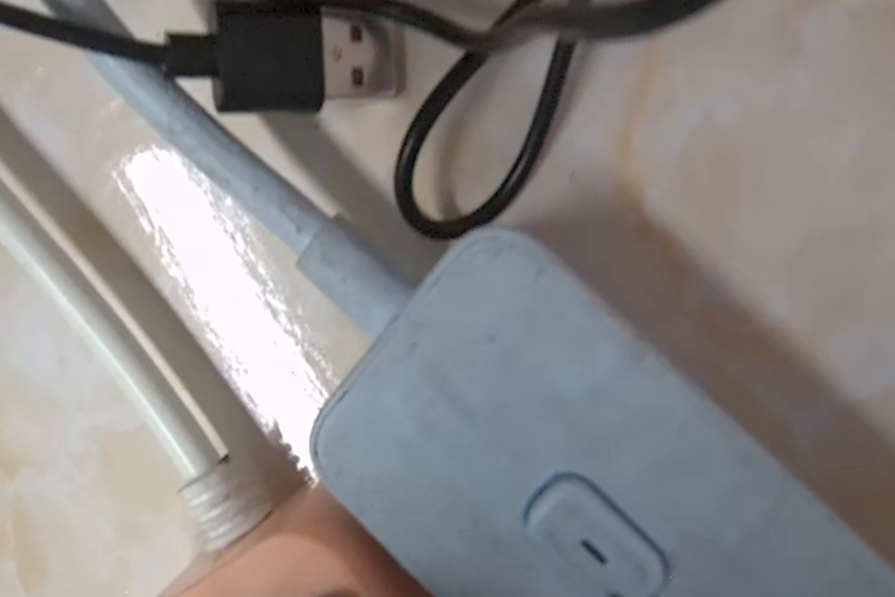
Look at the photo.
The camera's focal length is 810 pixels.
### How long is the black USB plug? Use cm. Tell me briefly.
3.6cm or so.

